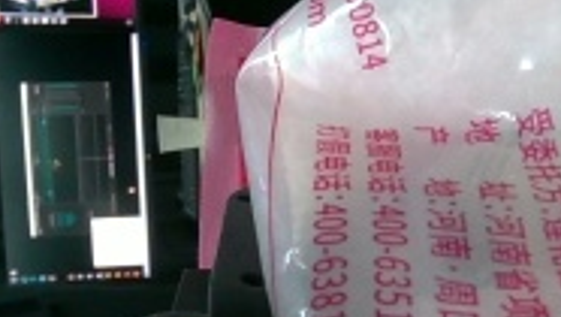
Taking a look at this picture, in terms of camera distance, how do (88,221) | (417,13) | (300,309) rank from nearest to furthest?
1. (300,309)
2. (417,13)
3. (88,221)

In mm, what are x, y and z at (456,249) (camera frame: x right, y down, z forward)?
(24, 12, 86)

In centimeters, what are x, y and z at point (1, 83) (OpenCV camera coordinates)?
(-77.5, -20.5, 187.9)

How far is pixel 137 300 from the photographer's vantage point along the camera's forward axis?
2009 mm

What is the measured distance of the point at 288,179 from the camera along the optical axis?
0.303 ft

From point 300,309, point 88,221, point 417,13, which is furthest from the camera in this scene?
point 88,221

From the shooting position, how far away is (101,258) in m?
1.896

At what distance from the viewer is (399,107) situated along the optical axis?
0.333 feet

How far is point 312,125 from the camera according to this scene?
0.099 meters

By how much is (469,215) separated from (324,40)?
37mm

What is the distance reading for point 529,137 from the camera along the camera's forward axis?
0.319ft

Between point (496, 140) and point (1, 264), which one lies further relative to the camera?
point (1, 264)

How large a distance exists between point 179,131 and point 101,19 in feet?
1.884

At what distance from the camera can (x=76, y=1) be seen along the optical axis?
1.902 metres

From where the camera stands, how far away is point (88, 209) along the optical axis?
189.1 centimetres

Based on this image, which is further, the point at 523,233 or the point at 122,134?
the point at 122,134

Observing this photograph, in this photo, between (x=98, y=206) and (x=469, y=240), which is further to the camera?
(x=98, y=206)

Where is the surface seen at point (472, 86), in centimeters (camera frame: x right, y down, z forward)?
(2.9, -1.1, 10.0)

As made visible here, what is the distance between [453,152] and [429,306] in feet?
0.089

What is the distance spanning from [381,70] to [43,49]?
1.932 meters

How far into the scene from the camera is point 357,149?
0.096 metres

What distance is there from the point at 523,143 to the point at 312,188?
0.107 ft

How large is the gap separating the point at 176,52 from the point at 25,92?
0.434m
